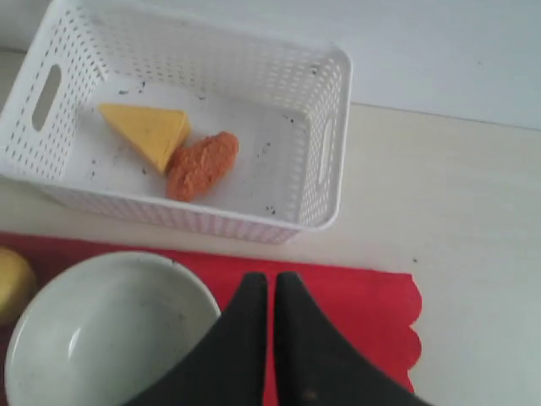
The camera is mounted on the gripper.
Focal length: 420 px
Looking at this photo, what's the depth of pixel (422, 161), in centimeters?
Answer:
38.2 cm, roughly.
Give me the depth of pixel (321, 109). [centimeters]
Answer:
It's 34.4 cm away.
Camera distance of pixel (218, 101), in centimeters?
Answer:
Its depth is about 37.2 cm.
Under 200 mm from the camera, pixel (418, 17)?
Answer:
no
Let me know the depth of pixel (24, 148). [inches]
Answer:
10.9 in from the camera.
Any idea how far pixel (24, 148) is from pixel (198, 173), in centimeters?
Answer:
Just about 11.6 cm.
